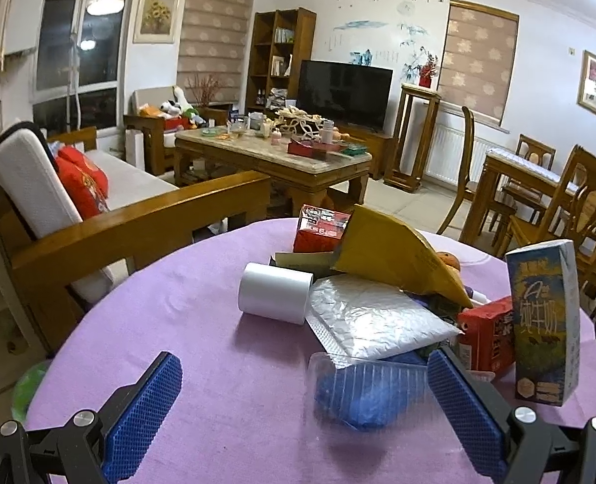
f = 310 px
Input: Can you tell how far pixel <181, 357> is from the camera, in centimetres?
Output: Pixel <181, 357> sits about 18.4cm away.
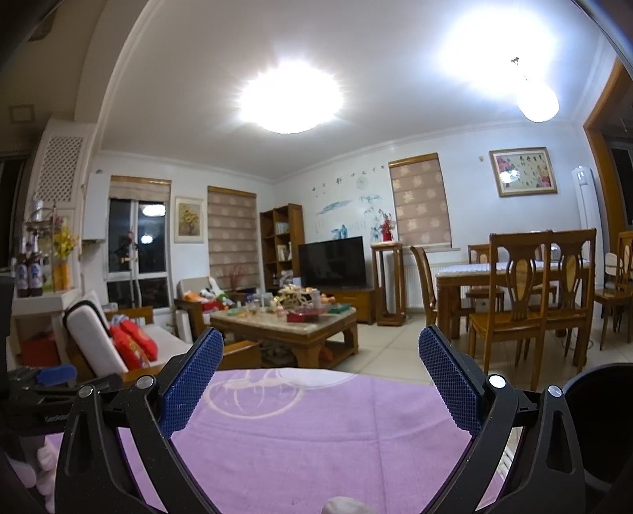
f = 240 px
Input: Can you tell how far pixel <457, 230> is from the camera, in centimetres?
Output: Pixel <457, 230> sits about 297.9cm away.
